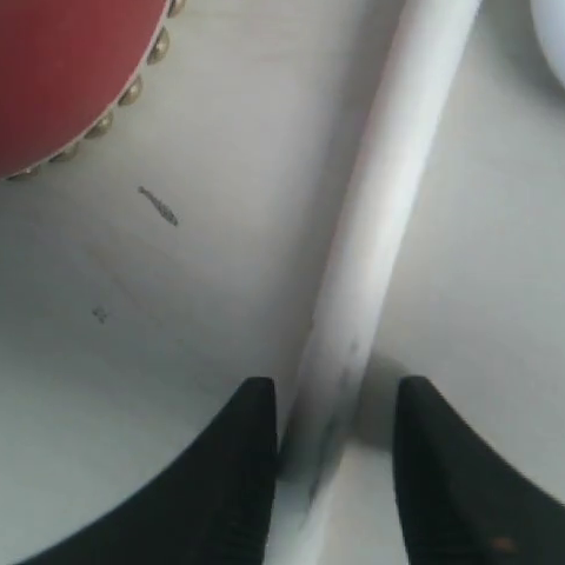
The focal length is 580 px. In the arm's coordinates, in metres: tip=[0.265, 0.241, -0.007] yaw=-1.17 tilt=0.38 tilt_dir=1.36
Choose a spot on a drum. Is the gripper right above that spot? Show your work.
Drum: at (48, 67)
Where the gripper would land: (346, 414)
Error right in the image ~ -0.050 m
Error up in the image ~ 0.068 m
Image right, in the arm's axes = (cos(yaw), sin(yaw)) = (cos(-1.17), sin(-1.17)) = (0.390, -0.921)
Image up, in the arm's axes = (-sin(yaw), cos(yaw)) = (0.921, 0.390)
Move = error right * image right + error up * image up = -0.050 * (0.390, -0.921) + 0.068 * (0.921, 0.390) = (0.043, 0.073) m
Target = tip + move = (0.265, 0.241) + (0.043, 0.073) = (0.308, 0.314) m
Distance to move = sqrt(0.043**2 + 0.073**2) = 0.085 m
Lined up (within 0.02 m)? 0.085 >= 0.02, so no
